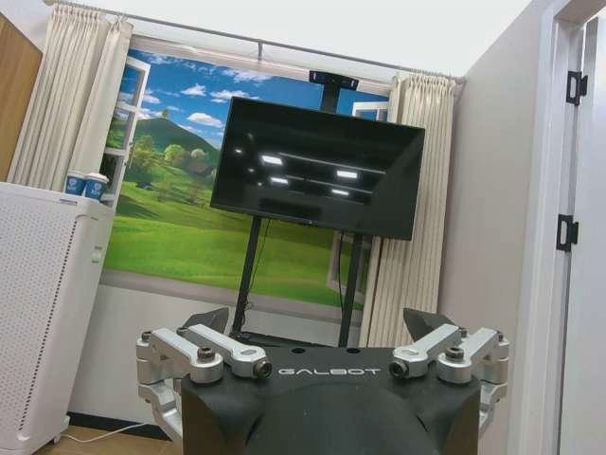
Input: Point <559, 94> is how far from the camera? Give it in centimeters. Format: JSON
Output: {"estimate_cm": 125.6}
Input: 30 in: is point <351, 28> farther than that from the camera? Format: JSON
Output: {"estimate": true}
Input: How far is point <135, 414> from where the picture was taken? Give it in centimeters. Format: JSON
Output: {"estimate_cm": 182.6}
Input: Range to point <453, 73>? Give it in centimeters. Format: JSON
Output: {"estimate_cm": 211.1}
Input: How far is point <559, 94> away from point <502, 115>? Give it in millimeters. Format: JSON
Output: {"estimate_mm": 338}
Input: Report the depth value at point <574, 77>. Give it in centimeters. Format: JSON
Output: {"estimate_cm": 125.9}
